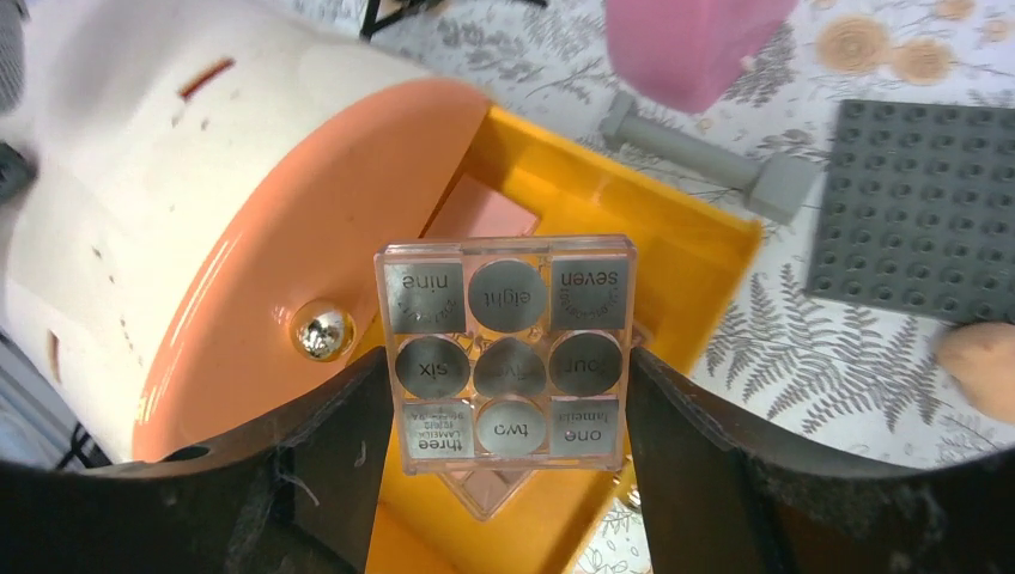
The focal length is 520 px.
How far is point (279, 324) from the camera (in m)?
0.18
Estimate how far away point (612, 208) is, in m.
0.26
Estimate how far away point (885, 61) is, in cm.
32.7
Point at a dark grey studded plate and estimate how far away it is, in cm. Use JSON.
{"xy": [921, 211], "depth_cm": 30.4}
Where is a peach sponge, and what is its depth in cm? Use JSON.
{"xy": [976, 365], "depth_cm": 26.9}
